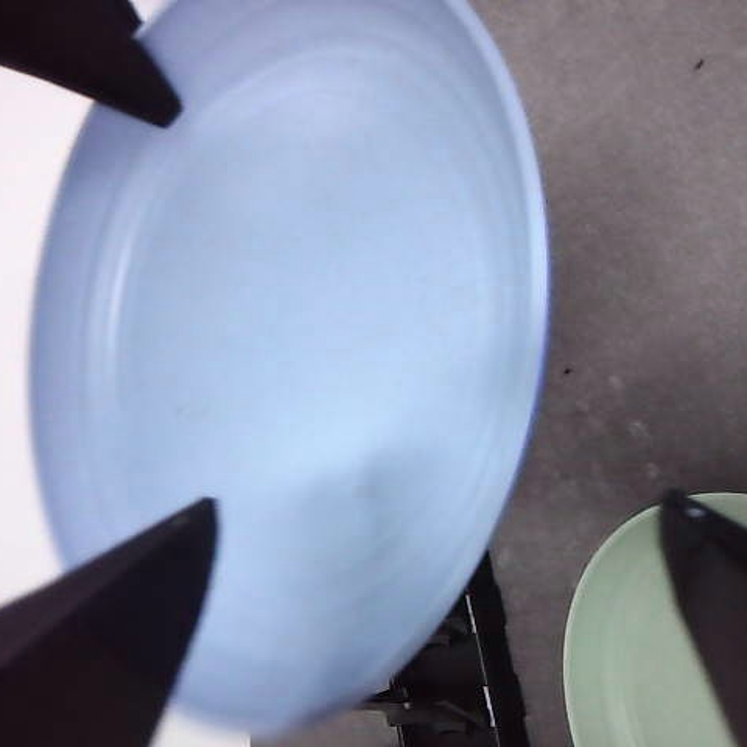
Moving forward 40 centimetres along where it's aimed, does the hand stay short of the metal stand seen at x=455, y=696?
no

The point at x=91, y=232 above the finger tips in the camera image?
yes

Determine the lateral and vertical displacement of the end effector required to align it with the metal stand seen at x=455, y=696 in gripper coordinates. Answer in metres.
right: 0.01; down: 0.27

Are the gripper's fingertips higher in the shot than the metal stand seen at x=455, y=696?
yes

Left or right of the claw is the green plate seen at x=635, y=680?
right

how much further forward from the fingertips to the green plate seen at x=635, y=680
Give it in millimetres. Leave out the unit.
160

